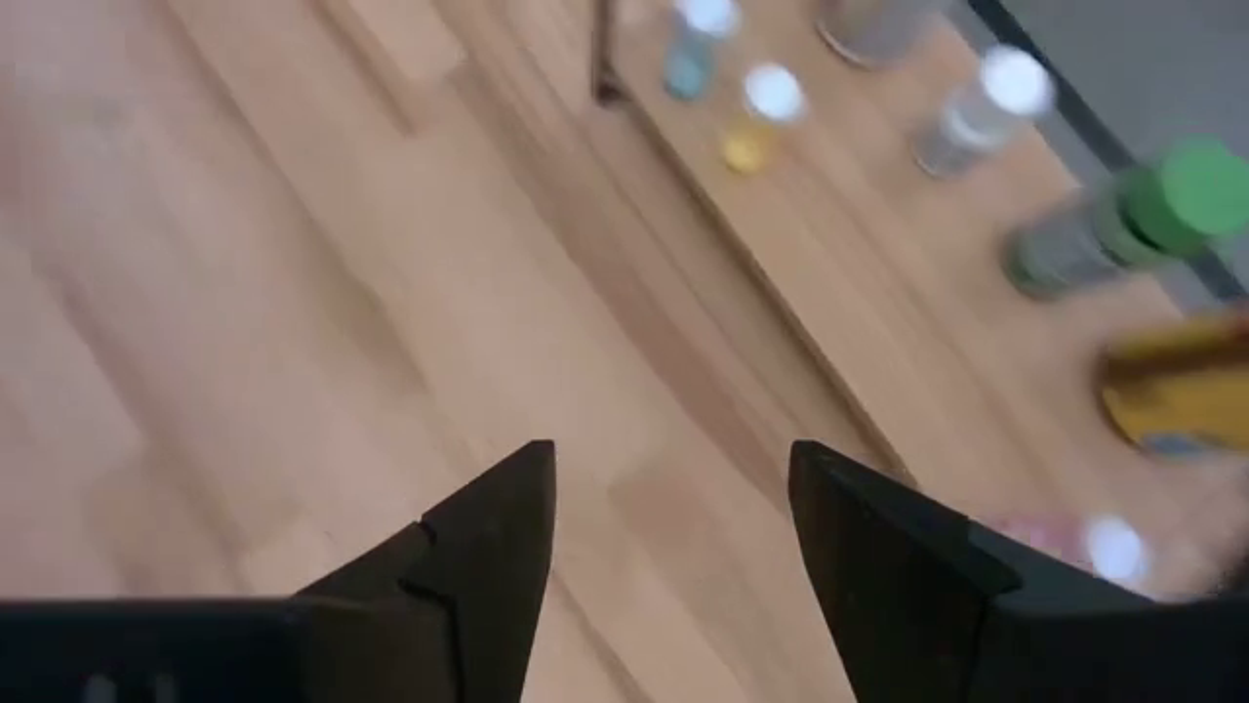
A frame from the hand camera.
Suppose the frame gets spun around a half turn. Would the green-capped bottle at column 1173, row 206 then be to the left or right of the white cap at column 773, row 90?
left

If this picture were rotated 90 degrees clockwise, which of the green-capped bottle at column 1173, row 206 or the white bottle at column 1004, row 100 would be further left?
the green-capped bottle

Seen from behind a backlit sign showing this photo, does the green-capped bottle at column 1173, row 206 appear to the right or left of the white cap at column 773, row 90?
left

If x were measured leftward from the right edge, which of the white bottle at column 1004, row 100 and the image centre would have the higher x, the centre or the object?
the centre

